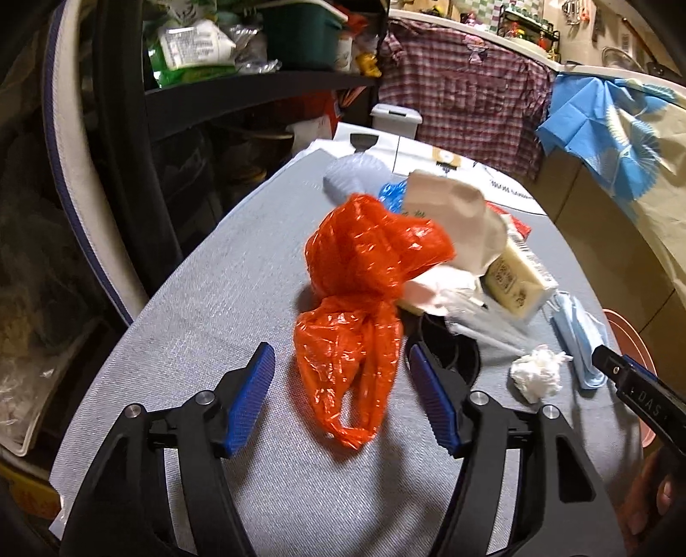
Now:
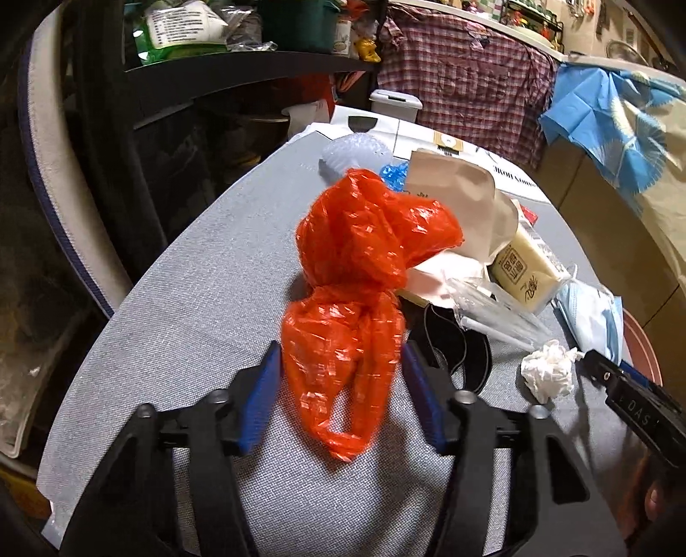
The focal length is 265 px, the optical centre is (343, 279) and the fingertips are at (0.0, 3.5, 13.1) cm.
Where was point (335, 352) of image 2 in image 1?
[342, 354]
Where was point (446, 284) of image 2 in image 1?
[440, 295]
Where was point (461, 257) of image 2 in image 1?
[455, 269]
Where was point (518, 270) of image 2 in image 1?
[508, 280]
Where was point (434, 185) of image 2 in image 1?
[430, 203]
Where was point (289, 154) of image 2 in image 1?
[294, 172]
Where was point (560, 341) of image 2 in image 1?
[549, 345]
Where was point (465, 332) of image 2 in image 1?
[456, 337]
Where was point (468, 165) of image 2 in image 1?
[461, 185]
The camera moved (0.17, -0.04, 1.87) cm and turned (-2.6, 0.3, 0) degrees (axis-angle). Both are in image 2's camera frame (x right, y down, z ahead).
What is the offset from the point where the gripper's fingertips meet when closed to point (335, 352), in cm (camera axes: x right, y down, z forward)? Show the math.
Same point in image 1: (342, 354)
Lens distortion: small
Corrected for the turn = (342, 354) rotated by (2.6, -0.3, 0) degrees = (341, 341)
Parallax in y = 341 - 352 = -11 px
Pixels from centre = 341 - 279 = 62 px
Depth = (focal length * move down - pixels from centre * move ahead) / parallax = (265 * (-0.04) - 62 * 1.87) / (-11) = (-10.6 - 115.94) / (-11) = -126.54 / (-11) = 11.5 cm
Right of the camera = (x - centre x) * depth / focal length = (335 - 343) * 11.5 / 265 = -0.3 cm
Down from the camera = (y - centre y) * depth / focal length = (352 - 279) * 11.5 / 265 = 3.2 cm
From the fingertips = (right, down, depth) - fingertips = (-0.3, 3.2, 11.5) - (0.0, 3.5, 13.1) = (-0.3, -0.3, -1.6) cm
Between the fingers? yes
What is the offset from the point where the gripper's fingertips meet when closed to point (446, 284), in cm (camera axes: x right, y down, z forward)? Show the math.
Same point in image 1: (440, 295)
Lens distortion: small
Corrected for the turn = (440, 295) rotated by (2.6, -0.3, 0) degrees = (438, 283)
Parallax in x = 438 - 446 = -8 px, too small to triangulate
Depth by eye: about 14.9 cm
Right of the camera: about 6.1 cm
Down from the camera: about 0.3 cm
From the fingertips = (right, down, depth) - fingertips = (6.1, 0.3, 14.9) - (0.0, 3.5, 13.1) = (6.1, -3.2, 1.8) cm
Between the fingers? no
